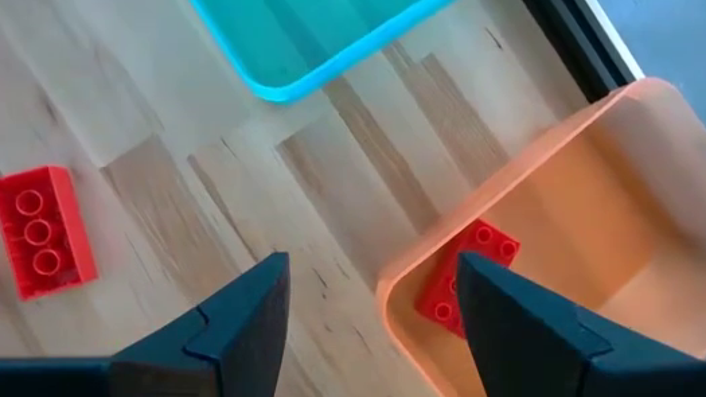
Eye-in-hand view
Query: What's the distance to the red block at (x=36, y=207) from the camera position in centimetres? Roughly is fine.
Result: 23 cm.
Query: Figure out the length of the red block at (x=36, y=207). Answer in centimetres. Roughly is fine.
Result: 6 cm.
